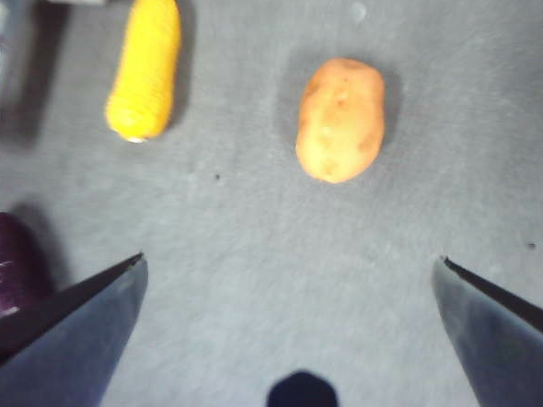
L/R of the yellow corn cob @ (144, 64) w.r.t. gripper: left
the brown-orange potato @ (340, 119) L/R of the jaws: right
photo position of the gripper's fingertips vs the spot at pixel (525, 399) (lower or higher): higher
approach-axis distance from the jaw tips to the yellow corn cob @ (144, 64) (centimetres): 22.6
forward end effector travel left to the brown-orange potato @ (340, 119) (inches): 6.5
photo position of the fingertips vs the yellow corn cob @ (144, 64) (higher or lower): lower
